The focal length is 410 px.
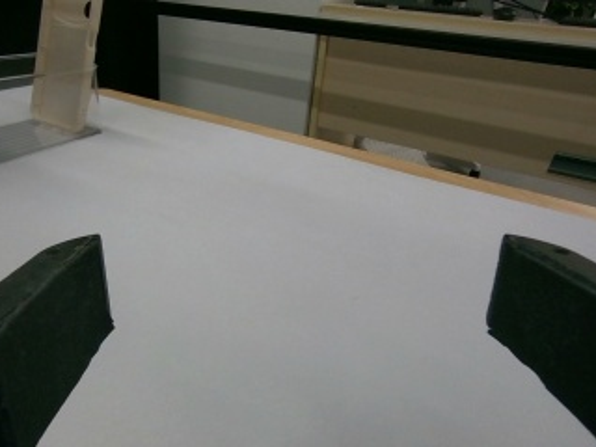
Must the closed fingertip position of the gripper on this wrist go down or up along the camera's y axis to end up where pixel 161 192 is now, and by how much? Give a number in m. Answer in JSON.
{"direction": "up", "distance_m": 0.033}

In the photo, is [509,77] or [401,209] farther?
[509,77]

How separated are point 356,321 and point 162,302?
0.355ft

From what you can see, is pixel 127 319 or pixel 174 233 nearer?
pixel 127 319

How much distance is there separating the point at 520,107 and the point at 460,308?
1.261m

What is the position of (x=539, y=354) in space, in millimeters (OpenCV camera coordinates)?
(50, 28, 90)

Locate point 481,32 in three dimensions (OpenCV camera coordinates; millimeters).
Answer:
(534, -560, 1232)

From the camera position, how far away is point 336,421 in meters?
0.173

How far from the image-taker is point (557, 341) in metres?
0.085

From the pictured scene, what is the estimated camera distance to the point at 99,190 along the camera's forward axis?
325mm

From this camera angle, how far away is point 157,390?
0.568 feet

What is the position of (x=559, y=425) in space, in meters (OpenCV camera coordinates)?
(0.113, 0.088, 0.185)

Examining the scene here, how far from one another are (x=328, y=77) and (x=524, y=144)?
0.686m

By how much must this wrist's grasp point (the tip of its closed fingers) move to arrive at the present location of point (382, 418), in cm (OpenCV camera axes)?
(3.7, 7.7, 6.5)

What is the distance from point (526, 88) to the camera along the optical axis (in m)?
1.265

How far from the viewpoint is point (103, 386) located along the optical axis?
0.171m

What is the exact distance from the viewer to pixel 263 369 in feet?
0.627

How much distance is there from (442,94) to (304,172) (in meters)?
1.137

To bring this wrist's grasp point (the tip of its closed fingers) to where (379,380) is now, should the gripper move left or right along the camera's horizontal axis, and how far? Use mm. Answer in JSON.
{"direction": "right", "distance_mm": 39}

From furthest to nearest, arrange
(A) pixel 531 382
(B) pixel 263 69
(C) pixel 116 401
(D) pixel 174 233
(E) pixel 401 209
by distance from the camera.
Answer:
(B) pixel 263 69 > (E) pixel 401 209 > (D) pixel 174 233 > (A) pixel 531 382 > (C) pixel 116 401

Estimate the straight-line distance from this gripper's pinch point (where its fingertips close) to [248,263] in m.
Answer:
0.154

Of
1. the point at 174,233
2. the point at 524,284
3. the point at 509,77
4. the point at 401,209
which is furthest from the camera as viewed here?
the point at 509,77

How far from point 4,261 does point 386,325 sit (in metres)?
0.231

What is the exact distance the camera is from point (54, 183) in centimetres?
32.9

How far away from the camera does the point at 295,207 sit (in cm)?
33.6

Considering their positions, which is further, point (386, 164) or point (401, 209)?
point (386, 164)

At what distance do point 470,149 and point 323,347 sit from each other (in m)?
1.372
